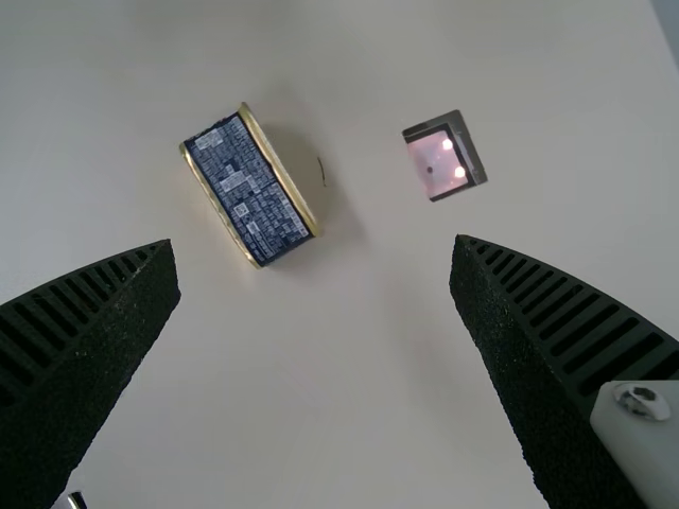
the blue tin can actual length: 3.7 inches
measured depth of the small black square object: 13.0 inches
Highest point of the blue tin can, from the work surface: 2.1 inches
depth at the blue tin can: 10.2 inches
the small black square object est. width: 2.0 inches
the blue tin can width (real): 1.9 inches
